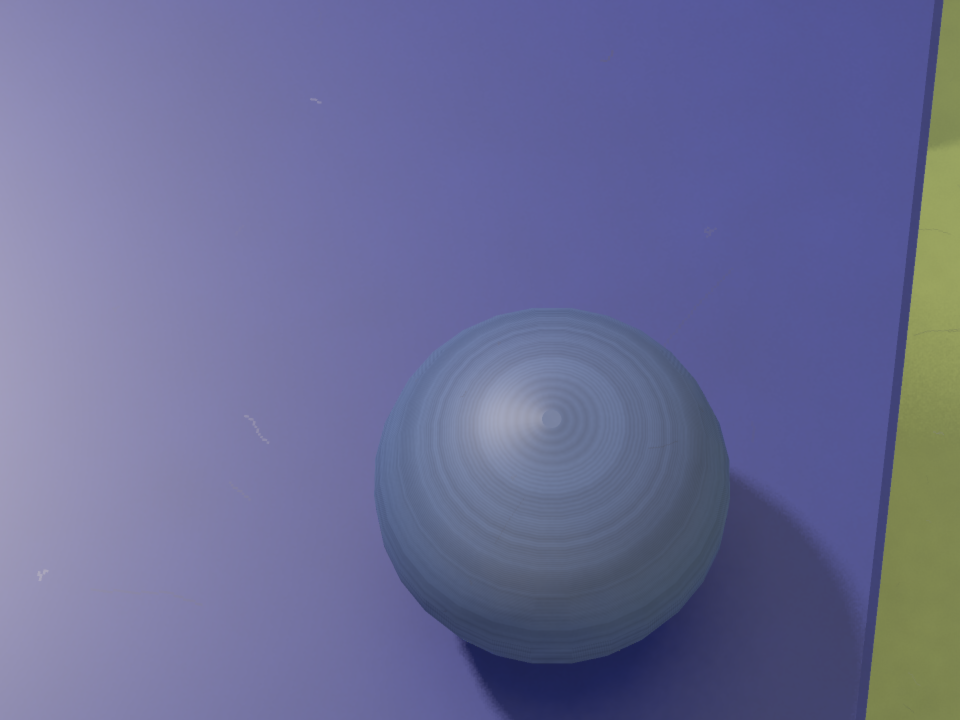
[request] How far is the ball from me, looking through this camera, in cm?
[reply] 56.7 cm
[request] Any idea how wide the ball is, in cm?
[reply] 6.5 cm
